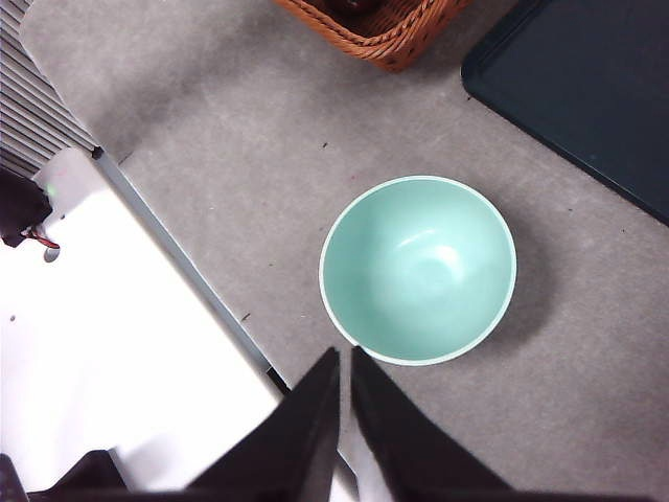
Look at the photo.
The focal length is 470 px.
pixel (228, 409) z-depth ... 34.9 cm
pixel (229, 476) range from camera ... 6.9 cm
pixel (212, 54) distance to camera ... 48.0 cm
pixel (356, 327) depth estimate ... 29.5 cm
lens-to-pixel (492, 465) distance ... 28.7 cm
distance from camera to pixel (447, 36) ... 39.8 cm
